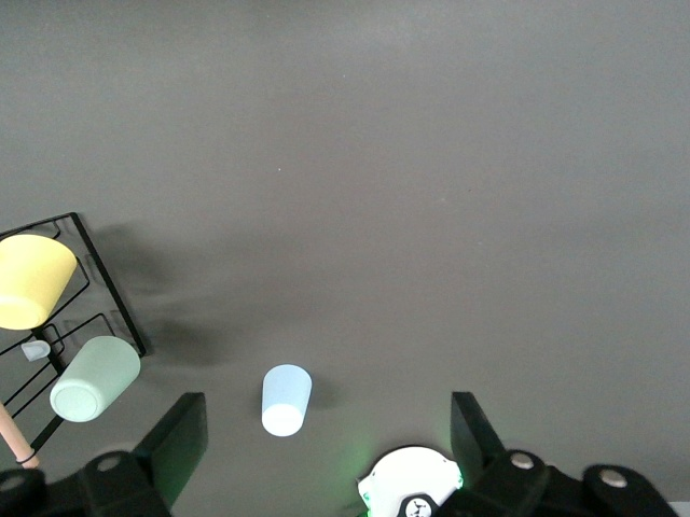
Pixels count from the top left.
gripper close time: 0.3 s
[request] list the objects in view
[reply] A yellow cup, a pale green cup, a light blue cup, a black wire rack, a pinkish rod, a small white piece, a rounded white device with green light, and dark gripper fingers.
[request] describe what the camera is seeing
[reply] A gripper's two dark fingers are over a plain grey surface, with a black wire rack holding cups on the left and a pale blue cup standing apart from it.
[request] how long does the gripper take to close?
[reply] The gripper close time is 0.3 s.
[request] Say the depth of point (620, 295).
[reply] About 0.640 meters.
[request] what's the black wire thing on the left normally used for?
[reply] Holding or drying dishes
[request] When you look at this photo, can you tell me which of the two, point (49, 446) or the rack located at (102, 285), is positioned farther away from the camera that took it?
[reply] The more distant is point (49, 446).
